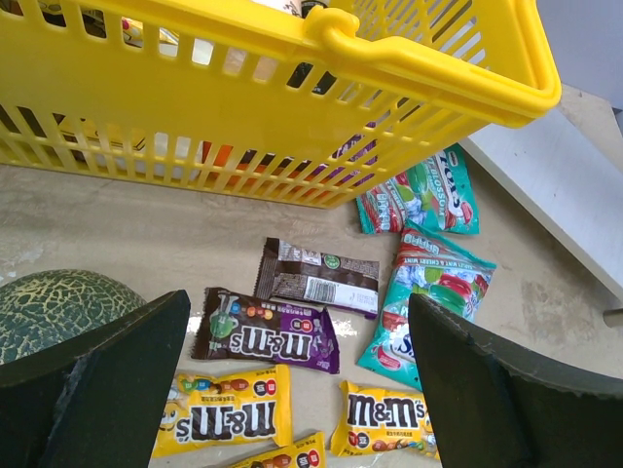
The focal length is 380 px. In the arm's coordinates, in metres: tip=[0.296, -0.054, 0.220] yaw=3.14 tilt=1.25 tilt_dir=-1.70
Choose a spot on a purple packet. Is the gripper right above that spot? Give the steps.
Purple packet: pixel (265, 336)
Spot straight below the gripper: (219, 348)
Offset right in the picture ≈ 0.037 m
Offset up in the picture ≈ 0.011 m
Picture right, in the arm's axes = (cos(yaw), sin(yaw)) = (cos(3.14), sin(3.14)) = (-1.000, 0.002)
Picture up, in the arm's axes = (-sin(yaw), cos(yaw)) = (-0.002, -1.000)
Move = offset right × picture right + offset up × picture up = 0.037 × (-1.000, 0.002) + 0.011 × (-0.002, -1.000) = (-0.037, -0.011) m
New position = tip + move = (0.296, -0.054) + (-0.037, -0.011) = (0.259, -0.065) m
Distance to move = √((-0.037)² + (-0.011)²) = 0.039 m
Lined up (within 0.02 m)? 0.039 ≥ 0.02, so no
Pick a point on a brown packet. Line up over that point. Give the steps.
Brown packet: pixel (316, 278)
Spot straight below the gripper: (219, 348)
Offset right in the picture ≈ 0.085 m
Offset up in the picture ≈ 0.068 m
Picture right, in the arm's axes = (cos(yaw), sin(yaw)) = (cos(3.14), sin(3.14)) = (-1.000, 0.002)
Picture up, in the arm's axes = (-sin(yaw), cos(yaw)) = (-0.002, -1.000)
Move = offset right × picture right + offset up × picture up = 0.085 × (-1.000, 0.002) + 0.068 × (-0.002, -1.000) = (-0.085, -0.068) m
New position = tip + move = (0.296, -0.054) + (-0.085, -0.068) = (0.211, -0.122) m
Distance to move = √((-0.085)² + (-0.068)²) = 0.109 m
Lined up before moving (within 0.02 m)? 0.109 ≥ 0.02, so no
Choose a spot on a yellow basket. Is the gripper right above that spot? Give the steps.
Yellow basket: pixel (292, 39)
Spot straight below the gripper: (219, 348)
Offset right in the picture ≈ -0.014 m, after correcting for the viewing angle (in raw pixels, the point is right of the landing spot)
Offset up in the picture ≈ 0.102 m
Picture right, in the arm's axes = (cos(yaw), sin(yaw)) = (cos(3.14), sin(3.14)) = (-1.000, 0.002)
Picture up, in the arm's axes = (-sin(yaw), cos(yaw)) = (-0.002, -1.000)
Move = offset right × picture right + offset up × picture up = -0.014 × (-1.000, 0.002) + 0.102 × (-0.002, -1.000) = (0.014, -0.102) m
New position = tip + move = (0.296, -0.054) + (0.014, -0.102) = (0.310, -0.156) m
Distance to move = √(0.014² + (-0.102)²) = 0.103 m
Lined up (within 0.02 m)? 0.103 ≥ 0.02, so no
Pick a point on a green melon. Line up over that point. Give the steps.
Green melon: pixel (49, 307)
Spot straight below the gripper: (219, 348)
Offset right in the picture ≈ -0.103 m
Offset up in the picture ≈ 0.007 m
Picture right, in the arm's axes = (cos(yaw), sin(yaw)) = (cos(3.14), sin(3.14)) = (-1.000, 0.002)
Picture up, in the arm's axes = (-sin(yaw), cos(yaw)) = (-0.002, -1.000)
Move = offset right × picture right + offset up × picture up = -0.103 × (-1.000, 0.002) + 0.007 × (-0.002, -1.000) = (0.103, -0.007) m
New position = tip + move = (0.296, -0.054) + (0.103, -0.007) = (0.399, -0.061) m
Distance to move = √(0.103² + (-0.007)²) = 0.103 m
Lined up before moving (within 0.02 m)? 0.103 ≥ 0.02, so no
